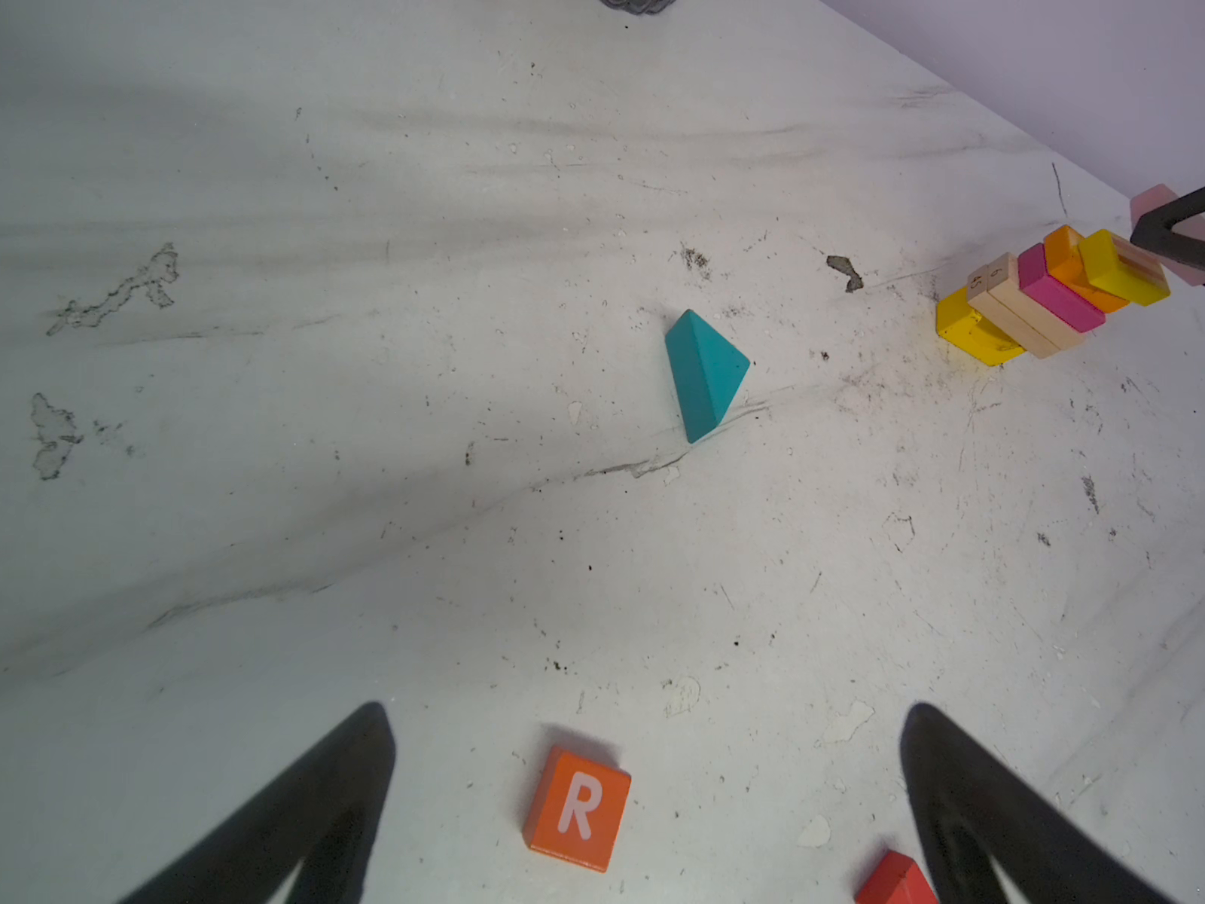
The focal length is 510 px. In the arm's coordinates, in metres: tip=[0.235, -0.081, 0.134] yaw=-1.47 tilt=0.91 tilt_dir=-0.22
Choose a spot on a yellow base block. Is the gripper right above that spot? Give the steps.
Yellow base block: pixel (968, 329)
Spot straight below the gripper: (529, 699)
Error right in the picture: about 0.288 m
Error up in the picture: about 0.218 m
Picture right, in the arm's axes = (cos(yaw), sin(yaw)) = (cos(-1.47), sin(-1.47)) = (0.101, -0.995)
Picture up, in the arm's axes = (-sin(yaw), cos(yaw)) = (0.995, 0.101)
Move = error right * picture right + error up * picture up = 0.288 * (0.101, -0.995) + 0.218 * (0.995, 0.101) = (0.246, -0.265) m
Goal = tip + move = (0.235, -0.081) + (0.246, -0.265) = (0.481, -0.346) m
Distance to move = sqrt(0.246^2 + (-0.265)^2) = 0.362 m
Lined up (within 0.02 m)? 0.362 >= 0.02, so no
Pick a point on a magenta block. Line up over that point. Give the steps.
Magenta block: pixel (1058, 295)
Spot straight below the gripper: (529, 699)
Error right in the picture: about 0.300 m
Error up in the picture: about 0.212 m
Picture right, in the arm's axes = (cos(yaw), sin(yaw)) = (cos(-1.47), sin(-1.47)) = (0.101, -0.995)
Picture up, in the arm's axes = (-sin(yaw), cos(yaw)) = (0.995, 0.101)
Move = error right * picture right + error up * picture up = 0.300 * (0.101, -0.995) + 0.212 * (0.995, 0.101) = (0.241, -0.277) m
Goal = tip + move = (0.235, -0.081) + (0.241, -0.277) = (0.476, -0.358) m
Distance to move = sqrt(0.241^2 + (-0.277)^2) = 0.367 m
Lined up to begin with (within 0.02 m)? 0.367 >= 0.02, so no
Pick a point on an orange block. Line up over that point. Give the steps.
Orange block: pixel (1066, 246)
Spot straight below the gripper: (529, 699)
Error right in the picture: about 0.286 m
Error up in the picture: about 0.229 m
Picture right, in the arm's axes = (cos(yaw), sin(yaw)) = (cos(-1.47), sin(-1.47)) = (0.101, -0.995)
Picture up, in the arm's axes = (-sin(yaw), cos(yaw)) = (0.995, 0.101)
Move = error right * picture right + error up * picture up = 0.286 * (0.101, -0.995) + 0.229 * (0.995, 0.101) = (0.257, -0.261) m
Goal = tip + move = (0.235, -0.081) + (0.257, -0.261) = (0.492, -0.342) m
Distance to move = sqrt(0.257^2 + (-0.261)^2) = 0.366 m
Lined up to begin with (within 0.02 m)? 0.366 >= 0.02, so no
